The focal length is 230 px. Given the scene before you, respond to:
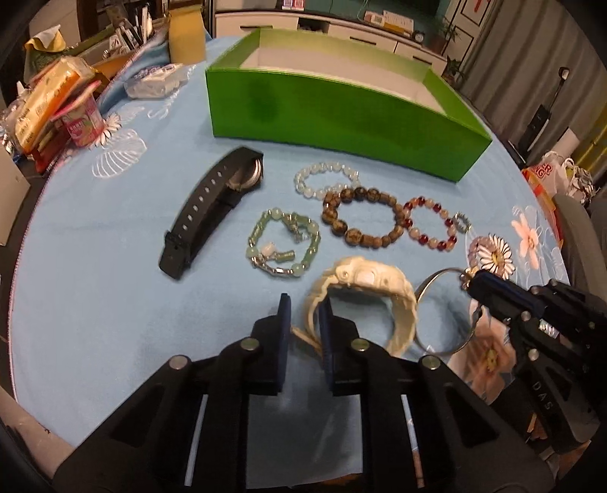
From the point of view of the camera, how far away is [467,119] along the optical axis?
194 mm

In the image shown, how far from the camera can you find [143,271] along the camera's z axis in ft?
0.429

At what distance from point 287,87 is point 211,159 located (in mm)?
90

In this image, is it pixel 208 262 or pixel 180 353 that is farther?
pixel 208 262

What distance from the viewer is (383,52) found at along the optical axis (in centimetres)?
25.2

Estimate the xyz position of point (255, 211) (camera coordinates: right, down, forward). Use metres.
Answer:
(-0.035, -0.021, 0.167)

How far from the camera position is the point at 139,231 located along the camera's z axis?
0.470 ft

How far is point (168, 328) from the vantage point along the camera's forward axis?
118 mm

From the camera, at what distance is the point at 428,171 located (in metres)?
0.218

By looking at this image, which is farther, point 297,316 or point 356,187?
point 356,187

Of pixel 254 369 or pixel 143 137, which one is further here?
pixel 143 137

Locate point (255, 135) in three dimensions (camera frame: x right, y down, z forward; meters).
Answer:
(-0.044, -0.097, 0.197)

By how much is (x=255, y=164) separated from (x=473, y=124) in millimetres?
239

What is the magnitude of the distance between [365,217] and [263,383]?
0.145 m

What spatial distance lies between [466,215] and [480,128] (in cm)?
10.0

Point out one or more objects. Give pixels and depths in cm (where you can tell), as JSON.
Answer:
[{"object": "green box", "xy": [342, 118], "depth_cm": 17.6}, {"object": "cream watch", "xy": [364, 281], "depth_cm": 11.4}, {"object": "blue tablecloth", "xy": [95, 273]}]

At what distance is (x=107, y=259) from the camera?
12.8 cm

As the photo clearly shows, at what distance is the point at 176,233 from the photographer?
5.05 inches
